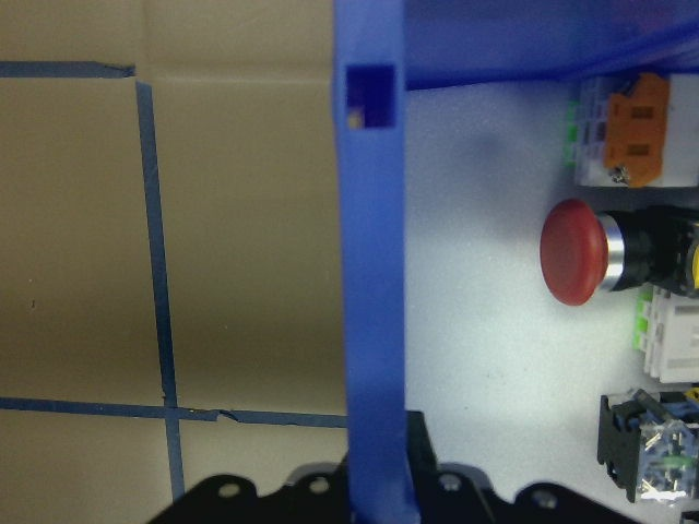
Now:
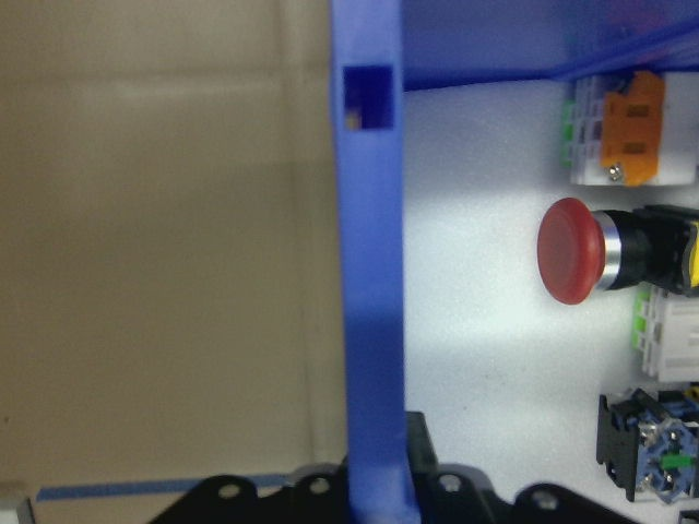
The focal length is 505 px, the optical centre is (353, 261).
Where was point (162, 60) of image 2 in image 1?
out of view
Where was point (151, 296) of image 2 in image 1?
out of view
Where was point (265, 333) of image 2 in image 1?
out of view
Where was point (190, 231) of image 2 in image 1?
out of view
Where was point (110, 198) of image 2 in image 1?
out of view
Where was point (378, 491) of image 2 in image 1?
moved
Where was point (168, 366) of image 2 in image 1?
out of view
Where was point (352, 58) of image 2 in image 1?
moved
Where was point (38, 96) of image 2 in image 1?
out of view
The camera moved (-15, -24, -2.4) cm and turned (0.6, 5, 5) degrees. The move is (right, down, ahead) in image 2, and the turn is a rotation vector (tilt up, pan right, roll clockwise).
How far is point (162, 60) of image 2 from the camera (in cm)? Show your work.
Match in image 1: out of view, so can't triangulate
Estimated depth ~ 26.7 cm
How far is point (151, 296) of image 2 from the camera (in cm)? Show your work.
Match in image 1: out of view, so can't triangulate
Estimated depth ~ 29.5 cm
